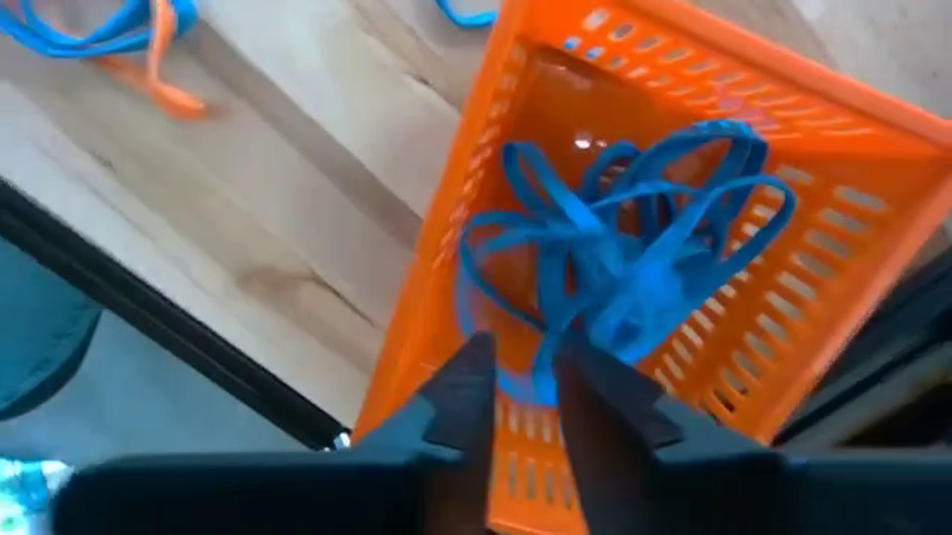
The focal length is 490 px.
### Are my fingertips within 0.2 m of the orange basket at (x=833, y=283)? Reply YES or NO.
YES.

